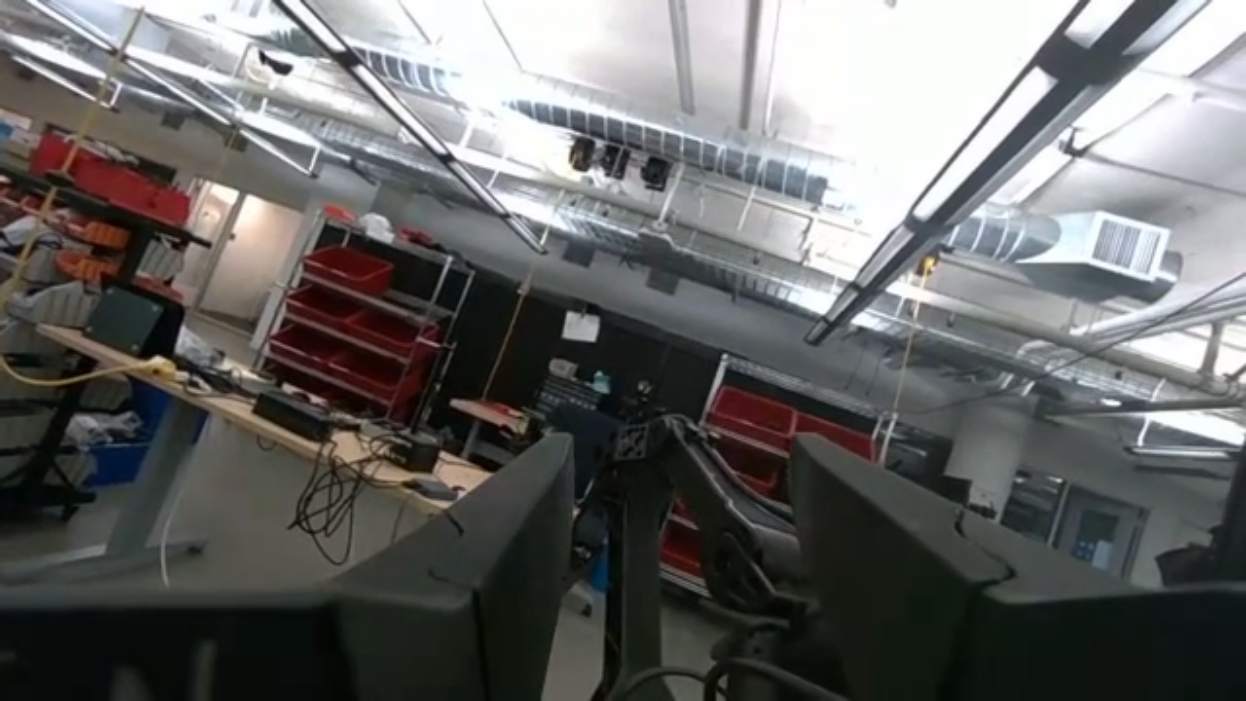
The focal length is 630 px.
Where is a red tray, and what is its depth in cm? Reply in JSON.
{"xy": [339, 263], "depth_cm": 506.4}
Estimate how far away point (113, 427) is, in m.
2.828
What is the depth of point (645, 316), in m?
5.179
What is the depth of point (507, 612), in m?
0.068
